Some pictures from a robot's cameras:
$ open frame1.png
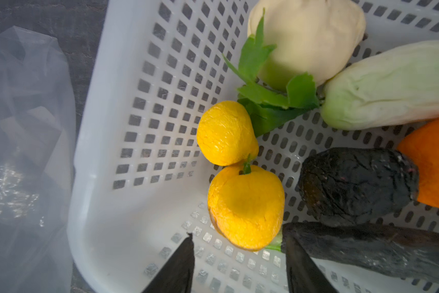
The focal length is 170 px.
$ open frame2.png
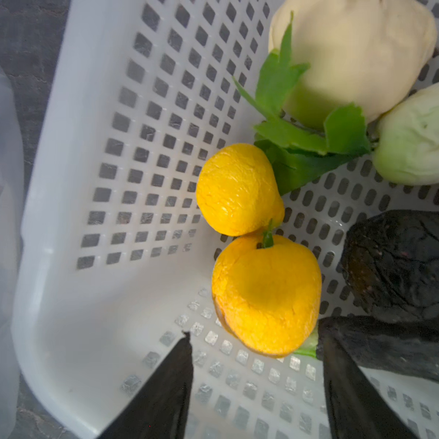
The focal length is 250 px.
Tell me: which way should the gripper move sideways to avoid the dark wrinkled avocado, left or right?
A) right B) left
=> B) left
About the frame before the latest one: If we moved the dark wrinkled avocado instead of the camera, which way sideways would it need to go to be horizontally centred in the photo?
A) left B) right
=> A) left
